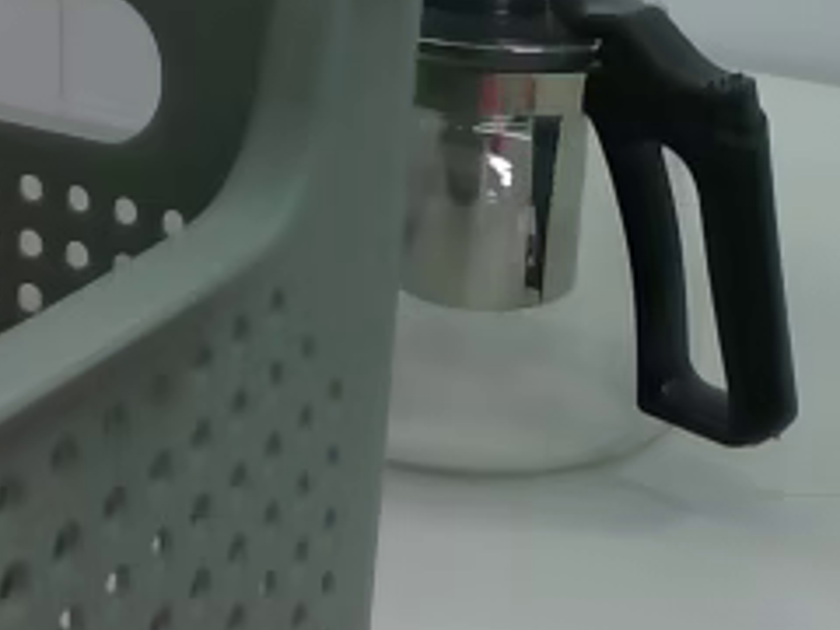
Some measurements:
Q1. Which way, right or left, is the wrong direction to pan the camera to centre the black handle?
A1. left

Q2. Would the black handle mostly fit inside a crop of the image's right half?
A2. yes

